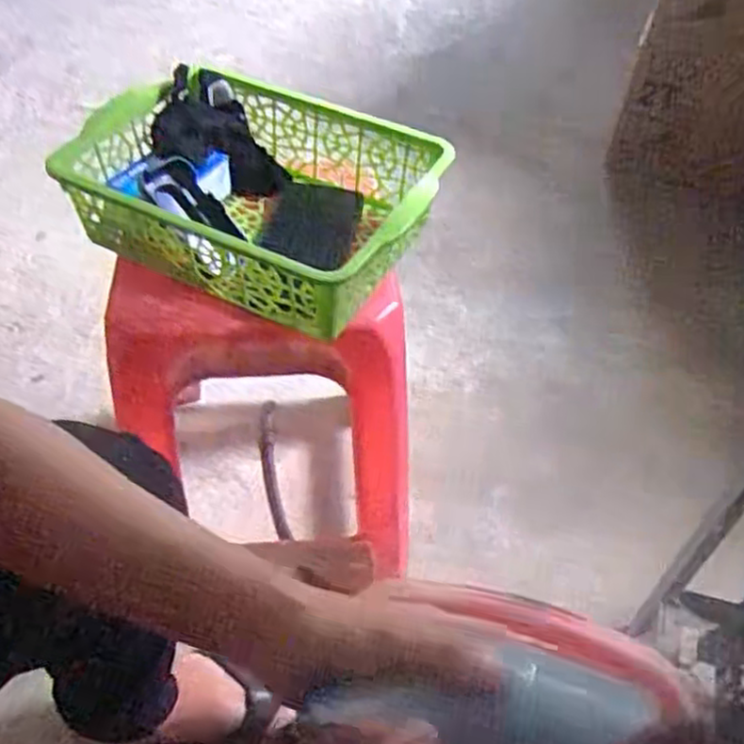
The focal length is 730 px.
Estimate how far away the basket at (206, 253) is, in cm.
66.0
